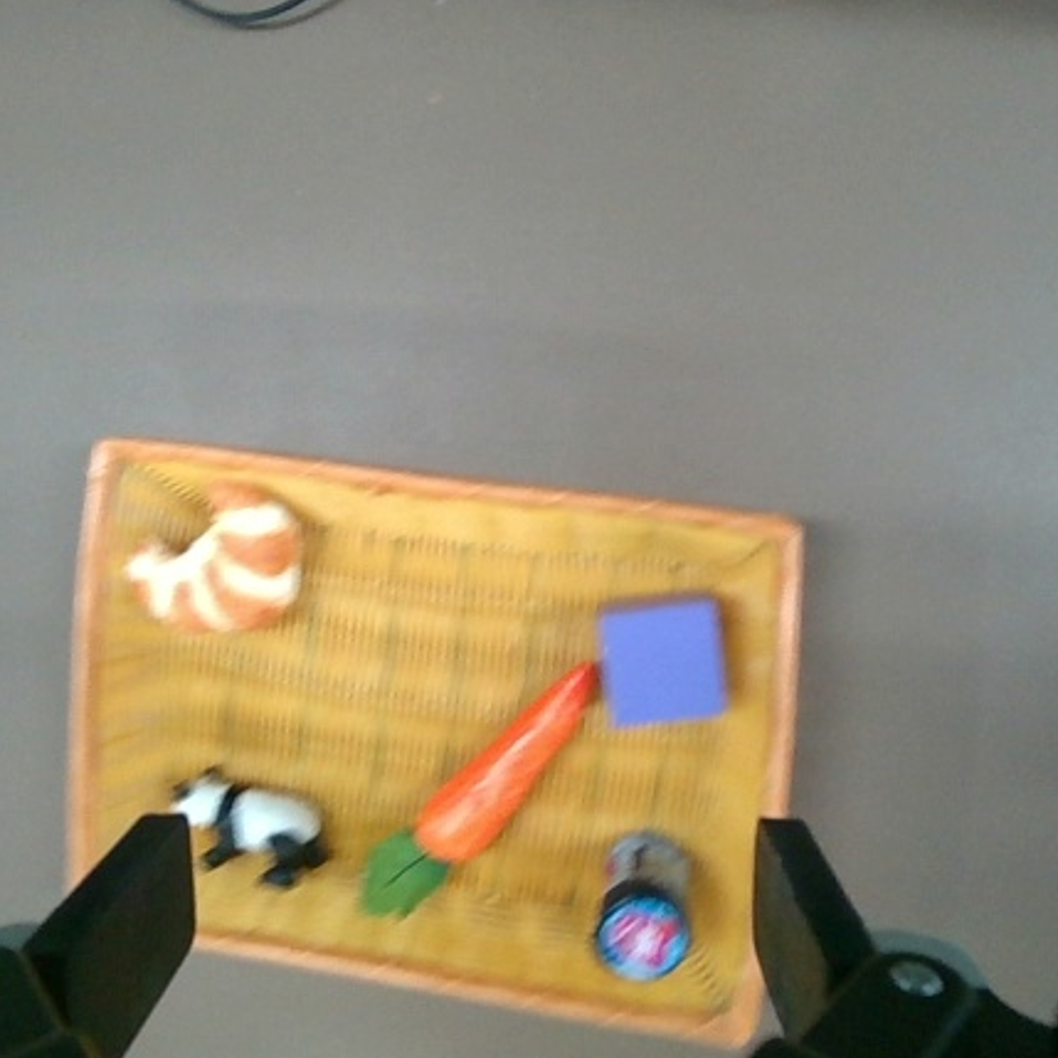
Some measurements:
- A sideways reach starts at the croissant and ends at the purple cube @ (664, 674). Which image direction is that, left or right?
- right
- In image pixels, stepping by dx = x of the small bottle @ (642, 928) minus x of the toy carrot moves you which way, right or left?
- right
- Is the croissant closer to the left or right edge of the photo?
- left
- If this photo were turned upside down, which would then appear higher in it: the croissant or the small bottle @ (642, 928)?
- the small bottle
- Which side of the toy carrot would I tap, right or left as seen in the image, to move it farther from the purple cube @ (664, 674)?
- right
